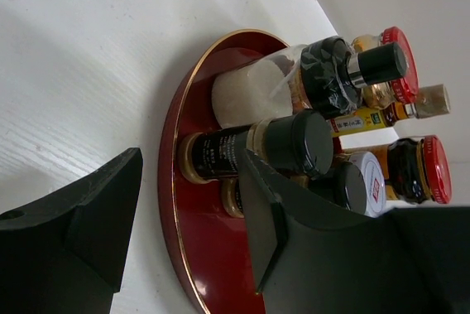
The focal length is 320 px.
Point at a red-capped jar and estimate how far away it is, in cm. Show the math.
Location: (414, 162)
Edges: (395, 141), (401, 199)
Span in pixels = √((401 − 395)² + (199 − 141)²) = 58 px
Actual span ≈ 5.6 cm
Distance from the camera = focal length × actual span / span in pixels = 320 × 5.6 / 58 = 30.9 cm
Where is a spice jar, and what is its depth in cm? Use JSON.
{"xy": [402, 89], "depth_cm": 25.0}
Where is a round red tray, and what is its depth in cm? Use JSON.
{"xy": [206, 239], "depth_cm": 25.2}
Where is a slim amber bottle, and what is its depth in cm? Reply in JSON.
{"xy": [432, 103], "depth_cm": 28.4}
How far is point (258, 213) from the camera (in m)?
0.104
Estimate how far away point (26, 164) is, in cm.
17.3
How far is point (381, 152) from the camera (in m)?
0.323
